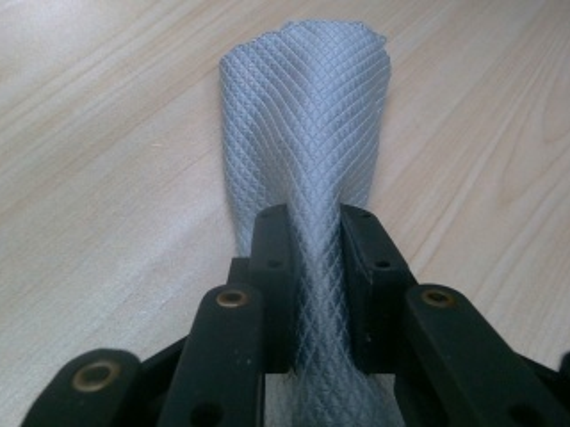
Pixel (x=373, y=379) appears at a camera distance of 0.079 meters.
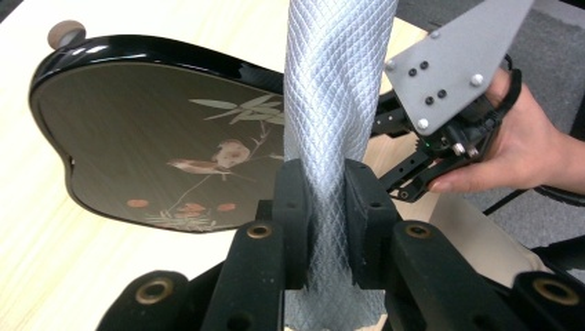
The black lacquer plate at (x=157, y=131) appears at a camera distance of 0.146 meters.
